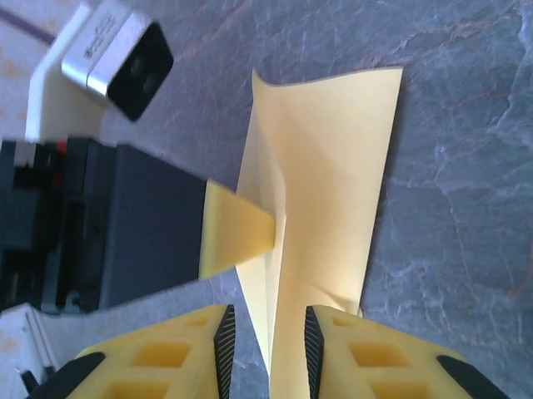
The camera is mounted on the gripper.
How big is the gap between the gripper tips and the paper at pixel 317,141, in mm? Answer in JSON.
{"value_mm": 93}
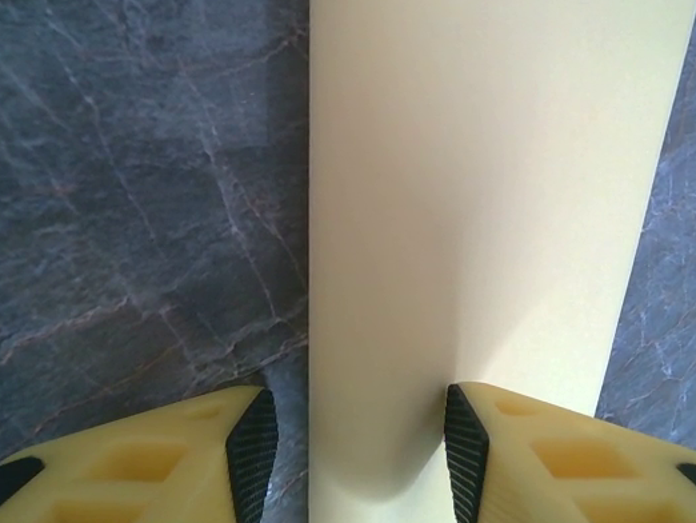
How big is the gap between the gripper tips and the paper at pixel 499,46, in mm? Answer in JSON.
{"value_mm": 67}
